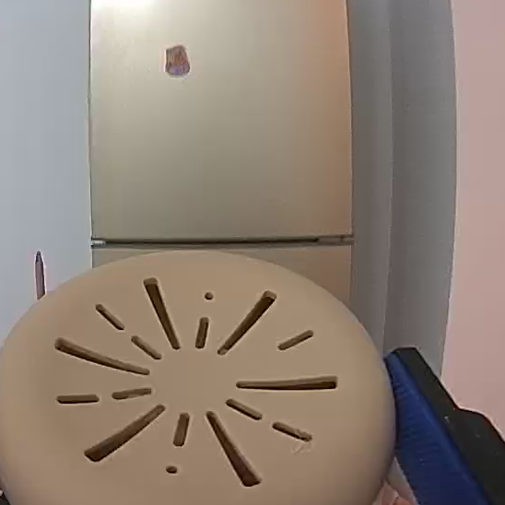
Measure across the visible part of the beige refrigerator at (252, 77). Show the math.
True size ≈ 51.8 cm
Opposite edges: (91, 79), (349, 76)
Apparent size = √((349 − 91)² + (79 − 76)²) = 258 px
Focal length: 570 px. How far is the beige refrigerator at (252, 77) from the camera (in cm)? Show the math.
Depth = focal length × true size ÷ apparent size = 570 × 51.8 ÷ 258 = 114.4 cm
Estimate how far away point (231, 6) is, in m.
1.085
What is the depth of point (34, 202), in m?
1.662
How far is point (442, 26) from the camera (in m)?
1.193
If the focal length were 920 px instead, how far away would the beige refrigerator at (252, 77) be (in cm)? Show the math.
Depth = focal length × true size ÷ apparent size = 920 × 51.8 ÷ 258 = 184.7 cm
